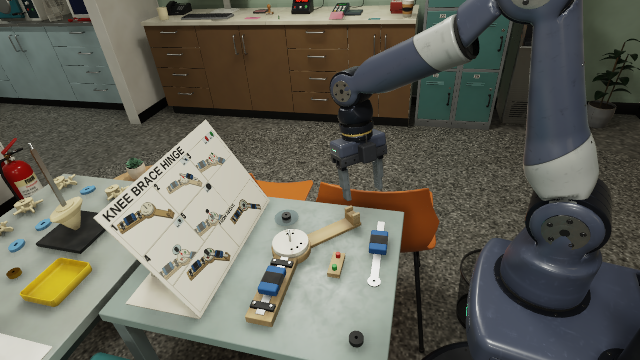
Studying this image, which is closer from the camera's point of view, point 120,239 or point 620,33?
point 120,239

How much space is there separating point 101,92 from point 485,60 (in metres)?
3.579

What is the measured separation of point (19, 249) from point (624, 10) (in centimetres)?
381.4

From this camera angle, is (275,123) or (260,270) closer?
(260,270)

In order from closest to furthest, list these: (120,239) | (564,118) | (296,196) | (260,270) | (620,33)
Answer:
(564,118), (120,239), (260,270), (296,196), (620,33)

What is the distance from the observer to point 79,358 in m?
1.585

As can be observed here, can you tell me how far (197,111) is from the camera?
3.643 meters

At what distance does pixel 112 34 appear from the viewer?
3.143m

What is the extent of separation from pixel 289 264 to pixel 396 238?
0.290 metres

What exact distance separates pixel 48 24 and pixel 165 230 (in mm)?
3739

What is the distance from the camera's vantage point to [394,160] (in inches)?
107.92

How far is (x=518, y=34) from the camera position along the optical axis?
9.085ft

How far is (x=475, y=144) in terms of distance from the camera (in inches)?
112.63

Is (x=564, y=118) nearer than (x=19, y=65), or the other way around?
(x=564, y=118)

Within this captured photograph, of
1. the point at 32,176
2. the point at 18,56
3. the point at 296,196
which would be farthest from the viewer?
the point at 18,56

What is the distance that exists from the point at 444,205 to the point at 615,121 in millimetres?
1923

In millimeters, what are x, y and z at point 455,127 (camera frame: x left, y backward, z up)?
(-1136, -3100, 440)

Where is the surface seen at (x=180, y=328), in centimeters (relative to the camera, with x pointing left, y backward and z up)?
(29.5, -78.3, -31.4)

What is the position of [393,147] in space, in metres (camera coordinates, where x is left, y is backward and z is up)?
(-0.577, -2.899, 0.255)

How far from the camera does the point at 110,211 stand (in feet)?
2.337

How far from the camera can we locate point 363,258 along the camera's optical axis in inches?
36.00

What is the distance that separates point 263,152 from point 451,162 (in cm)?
143.5

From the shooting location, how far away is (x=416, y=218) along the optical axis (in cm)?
116.9
